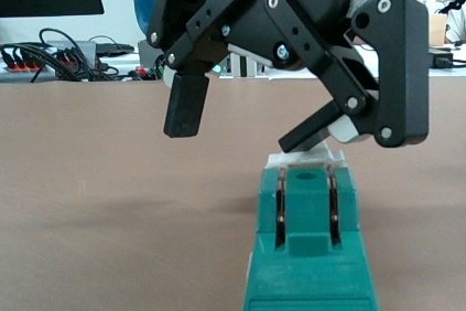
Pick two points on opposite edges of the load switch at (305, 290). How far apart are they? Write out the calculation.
Physical size ≈ 4.3 cm
Edges: (246, 290), (374, 290)
Apparent size = 374 − 246 = 128 px
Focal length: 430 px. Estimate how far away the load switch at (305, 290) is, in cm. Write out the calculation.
Depth = focal length × physical size ÷ apparent size = 430 × 4.3 ÷ 128 = 14.4 cm
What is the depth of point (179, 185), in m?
0.31
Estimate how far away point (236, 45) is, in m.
0.21
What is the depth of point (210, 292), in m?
0.20
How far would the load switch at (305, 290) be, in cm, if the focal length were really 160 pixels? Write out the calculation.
Depth = focal length × physical size ÷ apparent size = 160 × 4.3 ÷ 128 = 5.4 cm
